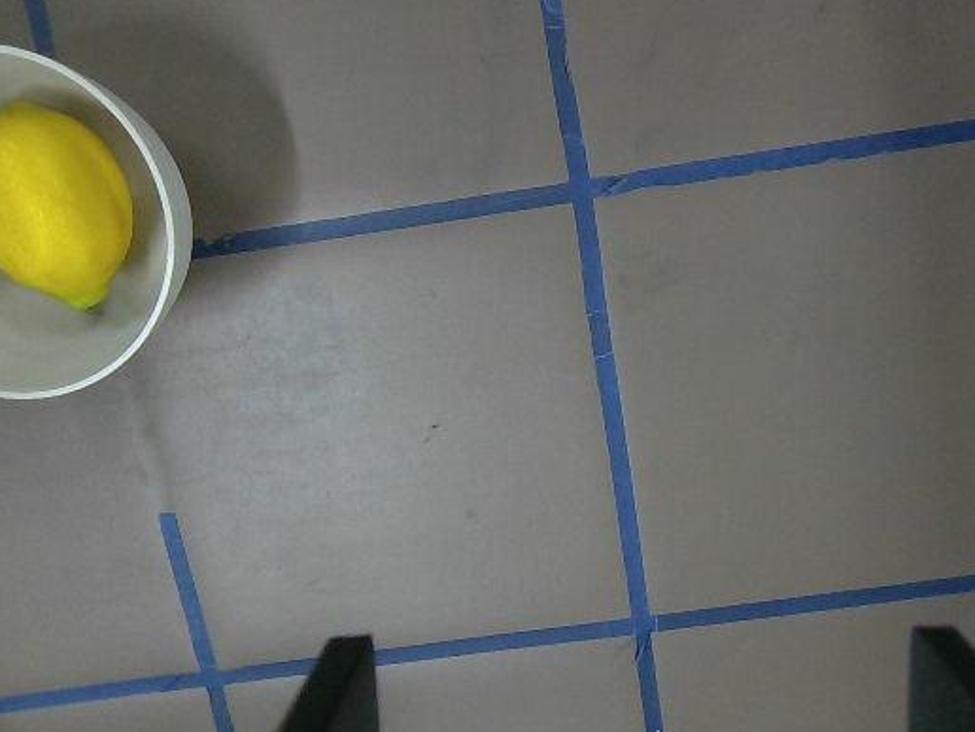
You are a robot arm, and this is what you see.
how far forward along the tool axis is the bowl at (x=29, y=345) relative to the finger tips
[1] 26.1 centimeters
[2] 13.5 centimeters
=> [1]
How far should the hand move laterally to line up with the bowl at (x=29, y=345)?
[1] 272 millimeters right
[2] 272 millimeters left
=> [2]
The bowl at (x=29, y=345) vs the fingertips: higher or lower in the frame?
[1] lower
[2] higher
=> [2]
